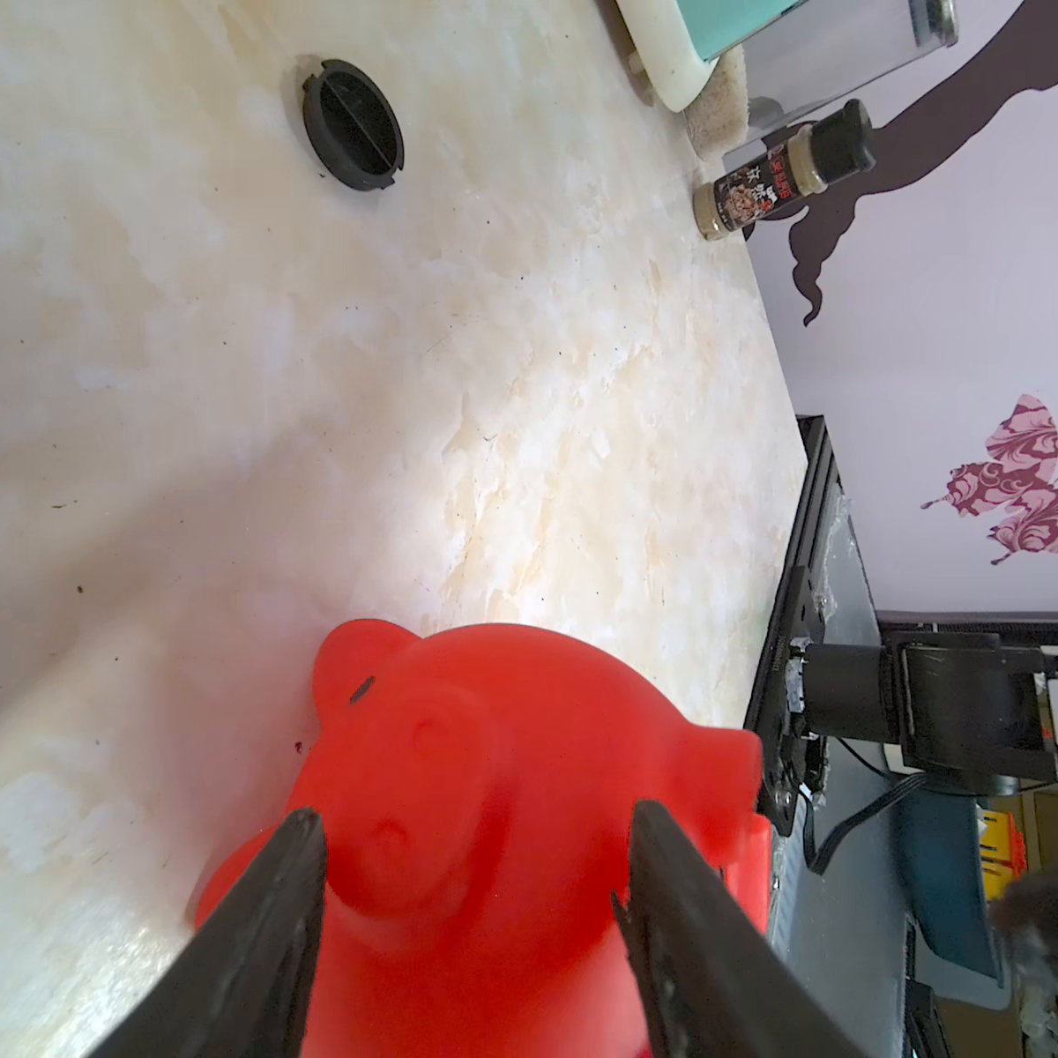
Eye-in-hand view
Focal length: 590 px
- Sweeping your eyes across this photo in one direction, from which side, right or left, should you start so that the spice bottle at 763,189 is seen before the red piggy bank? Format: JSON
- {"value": "right"}
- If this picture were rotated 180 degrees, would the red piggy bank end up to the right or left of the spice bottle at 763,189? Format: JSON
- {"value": "right"}
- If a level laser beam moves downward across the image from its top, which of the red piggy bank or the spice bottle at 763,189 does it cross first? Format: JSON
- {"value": "the spice bottle"}
